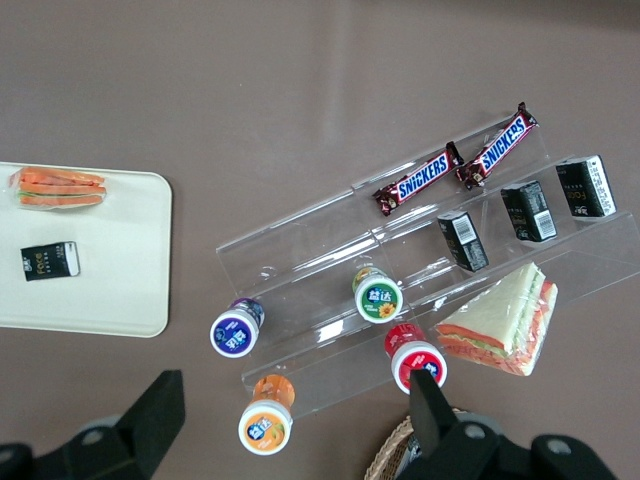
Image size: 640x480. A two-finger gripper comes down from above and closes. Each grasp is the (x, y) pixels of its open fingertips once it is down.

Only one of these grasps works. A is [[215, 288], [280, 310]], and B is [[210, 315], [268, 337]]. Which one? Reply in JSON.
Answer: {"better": "B", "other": "slips"}

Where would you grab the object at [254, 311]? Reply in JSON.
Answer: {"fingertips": [[213, 310], [262, 345]]}

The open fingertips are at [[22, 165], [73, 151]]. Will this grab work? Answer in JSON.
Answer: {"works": false, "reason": "slips"}

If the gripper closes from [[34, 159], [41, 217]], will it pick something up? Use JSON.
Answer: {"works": true}

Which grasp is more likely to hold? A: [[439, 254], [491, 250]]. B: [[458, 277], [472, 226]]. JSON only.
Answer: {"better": "A", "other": "blocked"}

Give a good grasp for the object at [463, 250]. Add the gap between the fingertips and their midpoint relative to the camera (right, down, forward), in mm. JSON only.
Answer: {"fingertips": [[438, 244], [478, 227]], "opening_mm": 56, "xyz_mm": [174, -6, 500]}

